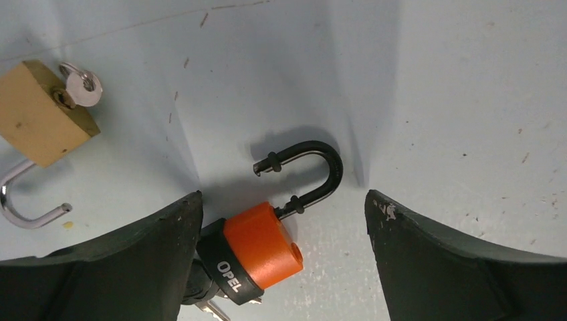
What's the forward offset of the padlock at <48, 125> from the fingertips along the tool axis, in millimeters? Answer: ~7 mm
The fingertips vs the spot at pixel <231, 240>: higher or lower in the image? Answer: higher
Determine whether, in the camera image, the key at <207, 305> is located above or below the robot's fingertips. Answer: below
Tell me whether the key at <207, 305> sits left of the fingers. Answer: yes
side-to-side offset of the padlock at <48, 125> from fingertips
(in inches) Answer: left 3.9 in
